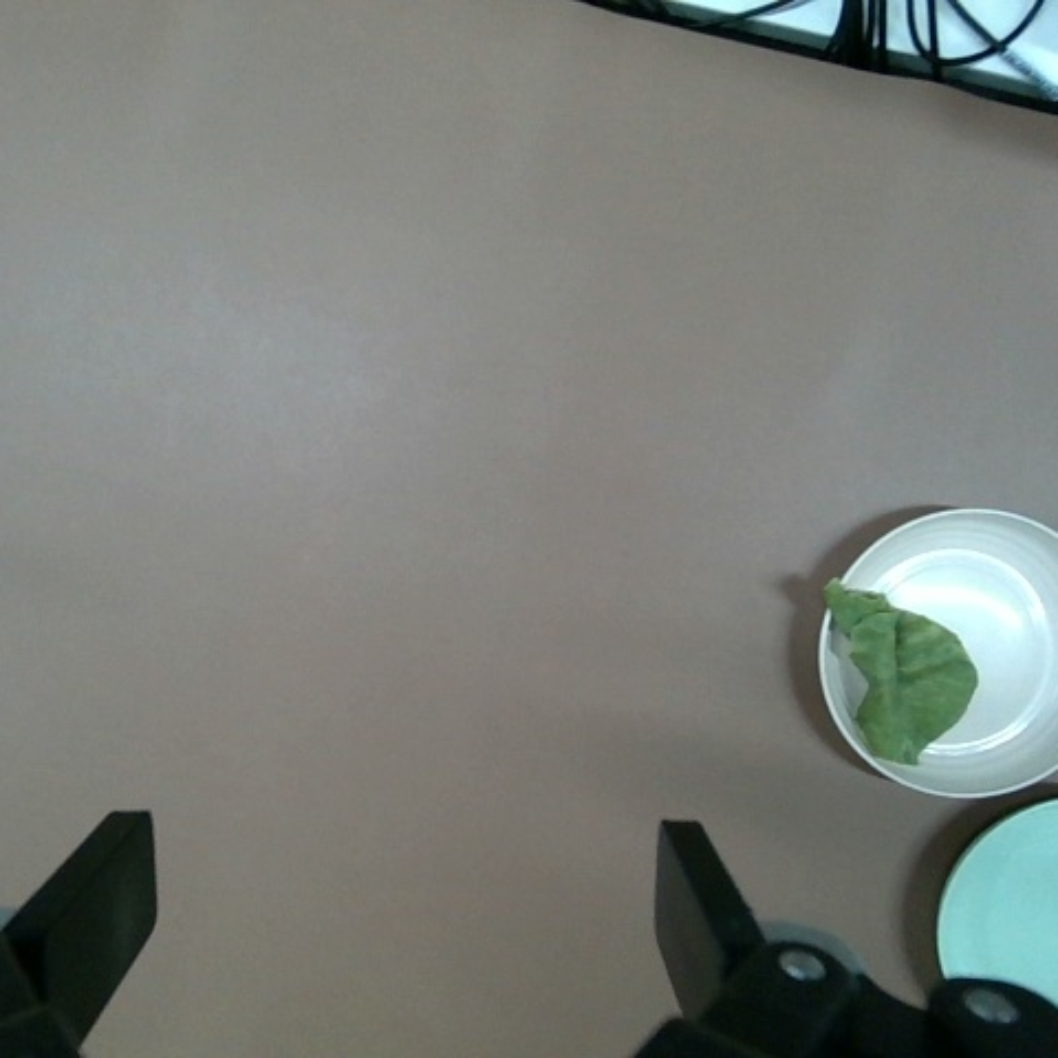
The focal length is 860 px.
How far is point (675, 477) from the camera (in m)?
0.60
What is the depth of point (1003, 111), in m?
0.58
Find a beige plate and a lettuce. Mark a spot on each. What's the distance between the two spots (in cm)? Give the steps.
Beige plate: pixel (1039, 640), depth ≈ 58.7 cm
Lettuce: pixel (904, 677), depth ≈ 57.9 cm
Offset across the image ≈ 10.1 cm
Depth offset = 58.7 − 57.9 = 0.8 cm
Total distance = √(offset across the image² + depth offset²) = √(10.1² + 0.8²) = 10.1 cm
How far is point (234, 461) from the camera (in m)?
0.62
